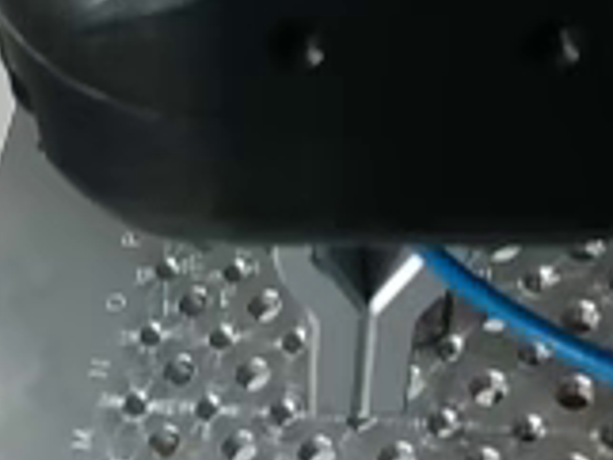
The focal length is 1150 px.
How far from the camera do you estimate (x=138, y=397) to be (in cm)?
30.0

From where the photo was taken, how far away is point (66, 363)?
0.310 m

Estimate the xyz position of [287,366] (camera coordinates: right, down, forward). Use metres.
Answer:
(-0.005, 0.035, 0.295)

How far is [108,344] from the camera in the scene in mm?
310

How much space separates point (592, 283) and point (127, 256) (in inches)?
4.96

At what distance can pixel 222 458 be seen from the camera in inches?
11.27

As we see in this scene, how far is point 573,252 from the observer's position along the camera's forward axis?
296 mm

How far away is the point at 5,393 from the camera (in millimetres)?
309

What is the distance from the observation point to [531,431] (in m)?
0.277

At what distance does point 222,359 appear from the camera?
300mm

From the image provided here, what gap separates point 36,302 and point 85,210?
3.1cm

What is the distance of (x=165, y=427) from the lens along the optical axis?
29.4 cm

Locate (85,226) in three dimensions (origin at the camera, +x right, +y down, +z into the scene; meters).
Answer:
(-0.064, -0.001, 0.332)

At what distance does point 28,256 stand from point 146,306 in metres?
0.042

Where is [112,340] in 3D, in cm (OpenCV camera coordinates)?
(-5.3, 3.0, 31.0)
